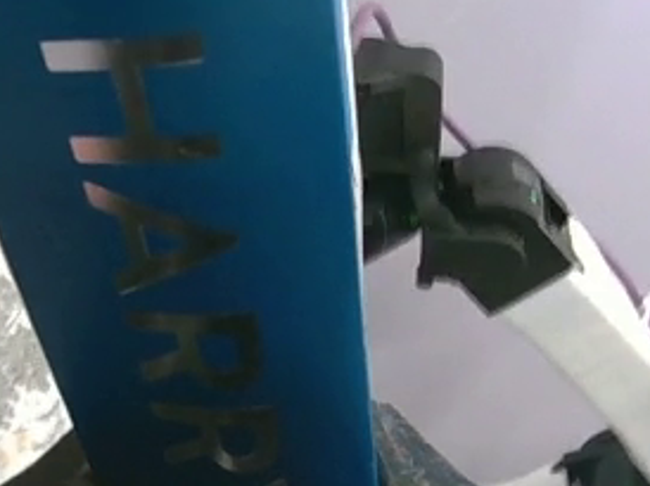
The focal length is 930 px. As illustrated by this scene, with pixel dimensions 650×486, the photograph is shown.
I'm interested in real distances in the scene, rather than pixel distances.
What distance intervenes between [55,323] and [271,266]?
2.2 centimetres

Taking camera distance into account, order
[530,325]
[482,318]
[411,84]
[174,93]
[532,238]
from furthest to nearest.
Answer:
1. [482,318]
2. [530,325]
3. [532,238]
4. [411,84]
5. [174,93]

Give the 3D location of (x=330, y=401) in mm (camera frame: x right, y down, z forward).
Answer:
(1, 17, 97)

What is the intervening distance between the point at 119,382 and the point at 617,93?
0.766m

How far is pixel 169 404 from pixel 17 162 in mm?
30

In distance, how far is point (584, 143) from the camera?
2.705ft

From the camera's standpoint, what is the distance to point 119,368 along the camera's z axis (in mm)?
93

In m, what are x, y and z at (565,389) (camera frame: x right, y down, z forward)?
(0.239, 0.148, 0.940)

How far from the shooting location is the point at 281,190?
8.3cm

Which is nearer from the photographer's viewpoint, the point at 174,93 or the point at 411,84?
the point at 174,93

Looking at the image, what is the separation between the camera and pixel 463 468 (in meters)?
1.005

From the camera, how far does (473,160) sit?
0.524 m

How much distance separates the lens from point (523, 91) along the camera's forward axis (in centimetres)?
80.8

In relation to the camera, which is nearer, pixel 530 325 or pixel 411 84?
pixel 411 84

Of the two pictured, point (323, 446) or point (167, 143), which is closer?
point (167, 143)

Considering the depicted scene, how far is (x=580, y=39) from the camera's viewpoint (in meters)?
0.782

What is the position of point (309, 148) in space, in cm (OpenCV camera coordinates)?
(-0.1, -0.8, 8.1)

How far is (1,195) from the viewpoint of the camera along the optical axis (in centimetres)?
8.2

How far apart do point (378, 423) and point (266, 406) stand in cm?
3.5

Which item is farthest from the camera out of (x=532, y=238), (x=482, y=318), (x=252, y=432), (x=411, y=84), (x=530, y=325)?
(x=482, y=318)

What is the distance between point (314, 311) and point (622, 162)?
0.784 meters

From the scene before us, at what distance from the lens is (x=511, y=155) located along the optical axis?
53.2 cm
